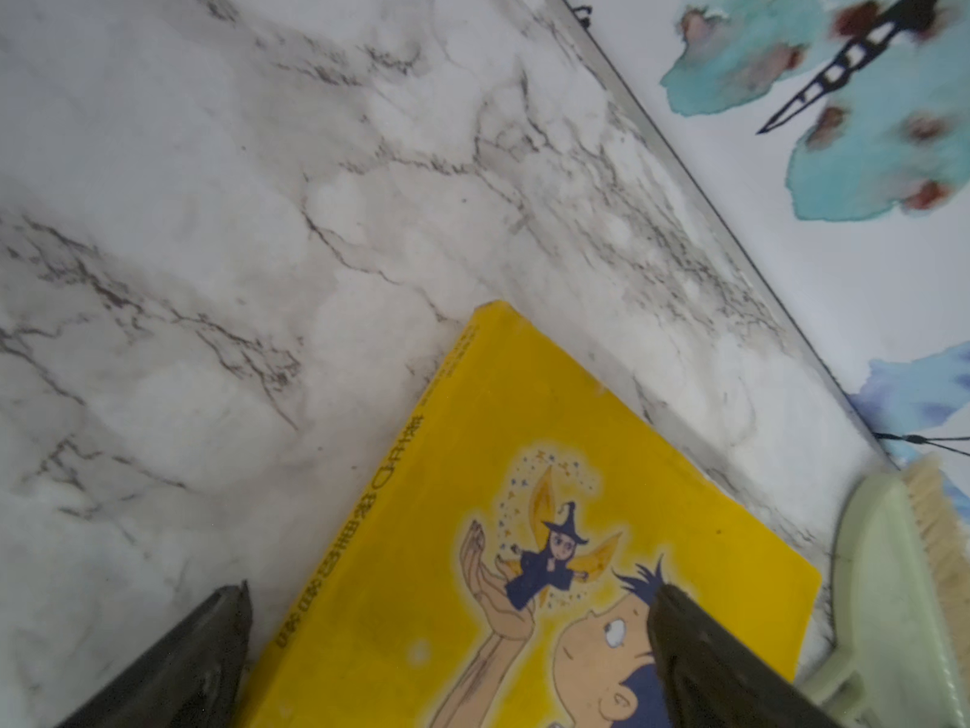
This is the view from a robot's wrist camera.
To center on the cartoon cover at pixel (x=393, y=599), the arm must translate left.
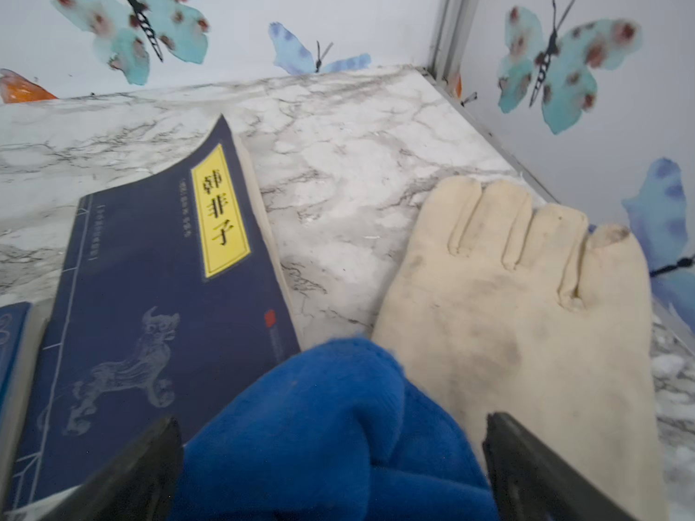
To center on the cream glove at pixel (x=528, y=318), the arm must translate right.
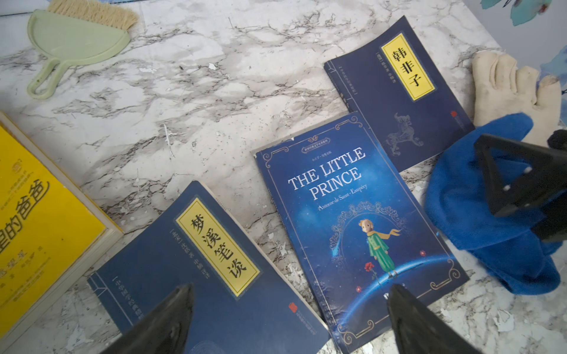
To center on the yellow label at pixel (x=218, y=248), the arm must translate left.
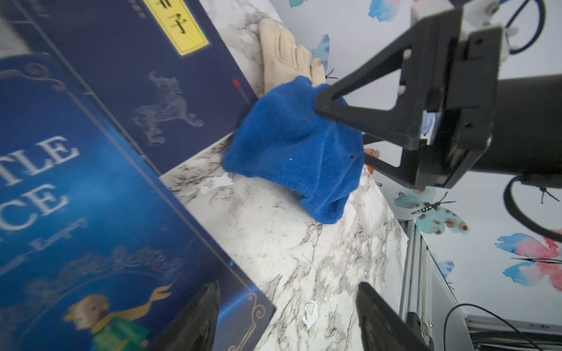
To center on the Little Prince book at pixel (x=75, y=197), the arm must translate left.
